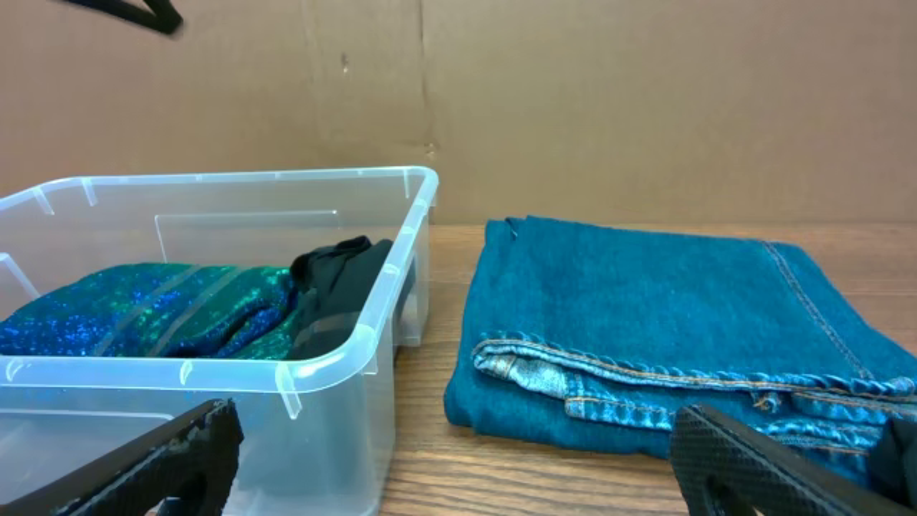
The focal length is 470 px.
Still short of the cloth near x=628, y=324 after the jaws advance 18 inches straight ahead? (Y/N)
N
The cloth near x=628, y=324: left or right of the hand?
right
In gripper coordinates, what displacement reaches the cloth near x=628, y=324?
right: 4.9 inches, down: 4.5 inches and forward: 8.6 inches
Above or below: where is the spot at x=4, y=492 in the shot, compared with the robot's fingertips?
below
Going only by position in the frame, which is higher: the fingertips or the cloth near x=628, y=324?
the cloth near x=628, y=324
